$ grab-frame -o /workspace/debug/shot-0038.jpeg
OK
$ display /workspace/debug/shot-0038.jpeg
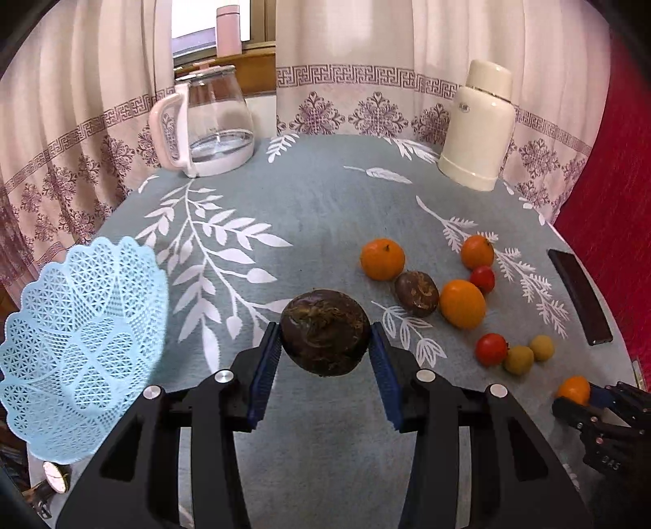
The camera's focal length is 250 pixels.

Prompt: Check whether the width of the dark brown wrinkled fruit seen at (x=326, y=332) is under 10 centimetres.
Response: Yes

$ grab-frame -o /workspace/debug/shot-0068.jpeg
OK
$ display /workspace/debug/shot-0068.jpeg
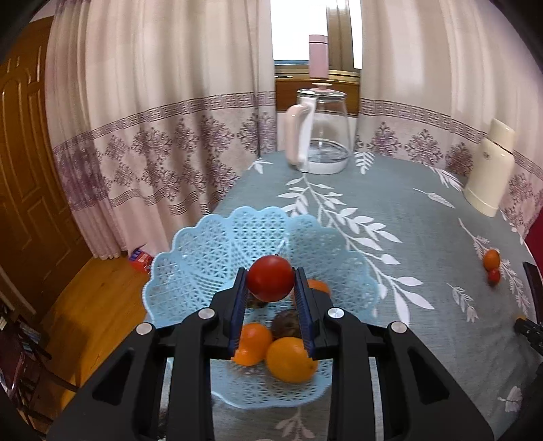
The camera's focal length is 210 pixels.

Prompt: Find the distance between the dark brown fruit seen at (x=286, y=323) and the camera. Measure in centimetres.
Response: ~17.0 centimetres

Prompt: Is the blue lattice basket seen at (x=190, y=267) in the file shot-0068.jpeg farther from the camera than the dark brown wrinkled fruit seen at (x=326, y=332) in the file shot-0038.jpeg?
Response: Yes

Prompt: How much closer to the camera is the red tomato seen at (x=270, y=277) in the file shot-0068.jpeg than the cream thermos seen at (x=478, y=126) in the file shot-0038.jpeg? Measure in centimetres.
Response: 20.6 centimetres

